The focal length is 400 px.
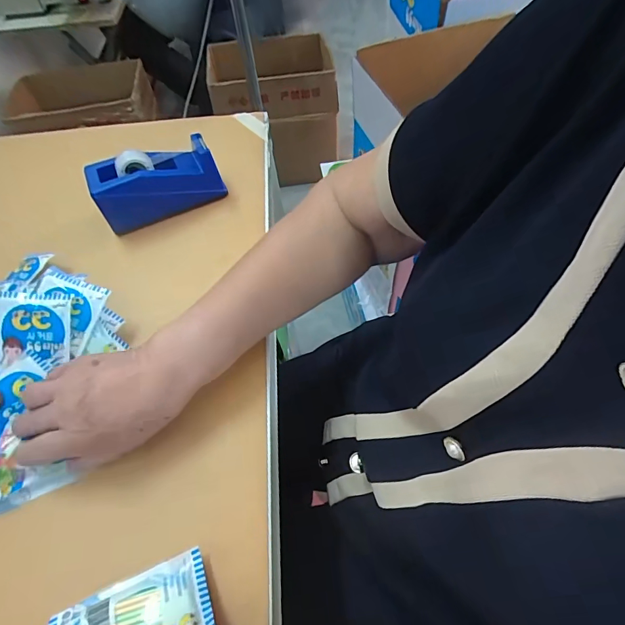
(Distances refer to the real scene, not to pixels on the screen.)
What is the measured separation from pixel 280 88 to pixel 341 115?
399 millimetres

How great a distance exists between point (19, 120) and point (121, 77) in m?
0.325

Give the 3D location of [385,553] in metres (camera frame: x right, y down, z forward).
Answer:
(0.062, 0.206, 0.343)

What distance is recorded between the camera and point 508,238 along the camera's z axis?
8.55 inches

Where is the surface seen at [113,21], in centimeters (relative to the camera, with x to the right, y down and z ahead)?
(-59.9, -87.5, 120.8)

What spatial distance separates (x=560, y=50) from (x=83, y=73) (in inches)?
57.26

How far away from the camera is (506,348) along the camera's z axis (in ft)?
0.698

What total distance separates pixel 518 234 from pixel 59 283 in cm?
40.0

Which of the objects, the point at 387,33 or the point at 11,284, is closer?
the point at 11,284

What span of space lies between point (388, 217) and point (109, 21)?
4.495 feet

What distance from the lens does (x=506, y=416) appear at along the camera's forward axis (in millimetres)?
218

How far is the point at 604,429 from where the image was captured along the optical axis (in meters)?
0.176

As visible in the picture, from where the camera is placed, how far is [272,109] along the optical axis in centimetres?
121.1

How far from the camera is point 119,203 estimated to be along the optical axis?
18.65 inches

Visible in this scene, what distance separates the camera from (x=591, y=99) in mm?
182

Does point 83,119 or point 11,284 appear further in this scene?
point 83,119

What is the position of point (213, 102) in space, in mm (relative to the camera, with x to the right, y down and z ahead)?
(-293, -625, 1194)

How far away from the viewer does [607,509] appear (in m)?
0.175

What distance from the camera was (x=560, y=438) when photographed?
0.192 m

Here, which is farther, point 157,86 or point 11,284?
point 157,86

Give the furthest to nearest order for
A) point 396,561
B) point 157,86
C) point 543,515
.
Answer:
point 157,86, point 396,561, point 543,515

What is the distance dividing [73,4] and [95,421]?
143.1 centimetres

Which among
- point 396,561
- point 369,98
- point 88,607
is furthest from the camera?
point 369,98
